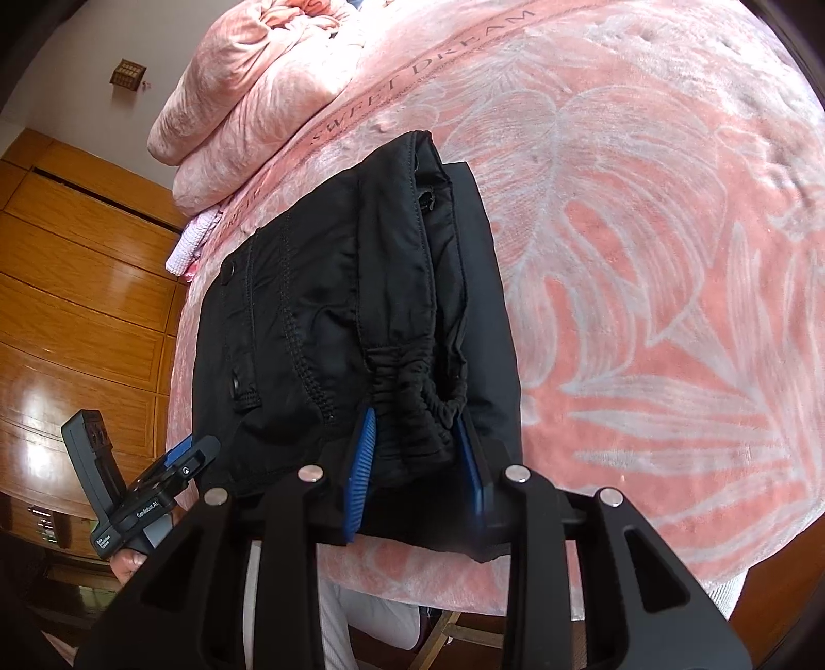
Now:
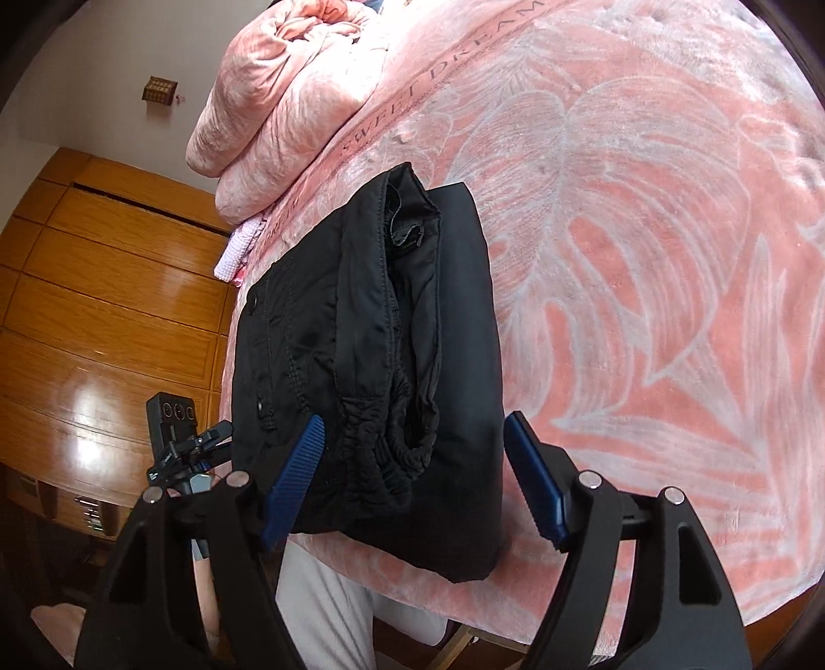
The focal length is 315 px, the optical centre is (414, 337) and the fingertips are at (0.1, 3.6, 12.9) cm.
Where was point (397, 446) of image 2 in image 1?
[431, 398]
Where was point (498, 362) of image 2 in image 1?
[509, 328]
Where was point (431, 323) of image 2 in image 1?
[457, 279]
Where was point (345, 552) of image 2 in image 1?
[329, 553]
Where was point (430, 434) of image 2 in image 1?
[461, 383]
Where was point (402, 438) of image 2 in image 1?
[434, 391]
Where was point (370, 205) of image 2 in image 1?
[400, 155]
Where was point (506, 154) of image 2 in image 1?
[497, 144]
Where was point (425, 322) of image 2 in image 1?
[450, 278]
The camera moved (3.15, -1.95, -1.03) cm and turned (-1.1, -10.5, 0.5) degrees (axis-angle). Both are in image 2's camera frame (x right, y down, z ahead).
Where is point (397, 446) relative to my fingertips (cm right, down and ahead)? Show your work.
Match in image 1: (431, 398)
Lens distortion: small
Without the rotation = (431, 398) rotated by (1.1, 10.5, -0.5) degrees = (491, 393)
Disparity in x = 491 - 397 = 94 px
Pixels from centre = 491 - 414 = 77 px
Depth = (focal length × move right - pixels from centre × move ahead) / disparity = (315 × 3.15 - 77 × (-1.03)) / 94 = (992.25 - (-79.31)) / 94 = 1071.56 / 94 = 11.4 cm
Right of the camera ≈ -0.6 cm
Down from the camera ≈ 4.1 cm
From the fingertips = (right, down, depth) - fingertips = (-0.6, 4.1, 11.4) - (0.1, 3.6, 12.9) = (-0.7, 0.5, -1.5) cm
Would closing now pinch that exact spot? yes
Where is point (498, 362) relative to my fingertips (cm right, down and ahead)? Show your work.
Match in image 1: (509, 328)
Lens distortion: small
Without the rotation = (509, 328) rotated by (1.1, 10.5, -0.5) degrees = (576, 320)
Disparity in x = 576 - 498 = 78 px
Pixels from centre = 576 - 414 = 162 px
Depth = (focal length × move right - pixels from centre × move ahead) / disparity = (315 × 3.15 - 162 × (-1.03)) / 78 = (992.25 - (-166.86)) / 78 = 1159.11 / 78 = 14.9 cm
Right of the camera = (x - centre x) × depth / focal length = (498 - 414) × 14.9 / 315 = 4.0 cm
Down from the camera = (y - centre y) × depth / focal length = (362 - 337) × 14.9 / 315 = 1.2 cm
From the fingertips = (right, down, depth) - fingertips = (4.0, 1.2, 14.9) - (0.1, 3.6, 12.9) = (3.9, -2.4, 2.0) cm
Would closing now pinch that exact spot? no
